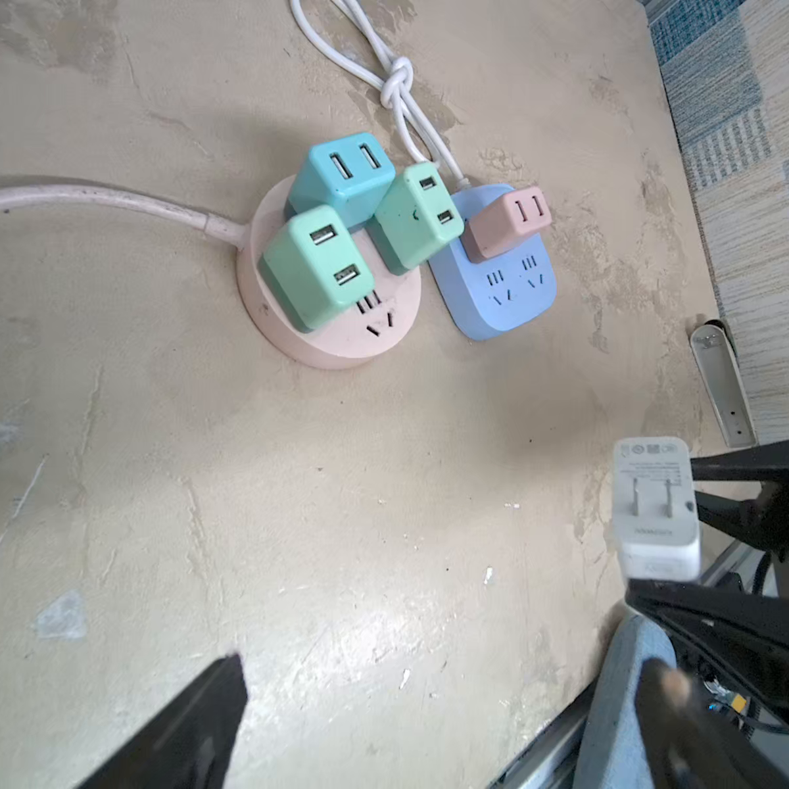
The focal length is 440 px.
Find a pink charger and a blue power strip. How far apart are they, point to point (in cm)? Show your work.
Pink charger: pixel (516, 217), depth: about 26.5 cm
Blue power strip: pixel (498, 291), depth: about 31.3 cm
Difference across the image: about 3.3 cm
Depth difference = 31.3 - 26.5 = 4.8 cm
Total distance = sqrt(difference across the image^2 + depth difference^2) = sqrt(3.3^2 + 4.8^2) = 5.8 cm
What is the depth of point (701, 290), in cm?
60.9
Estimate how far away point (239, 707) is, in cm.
9.0
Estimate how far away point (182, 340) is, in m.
0.217
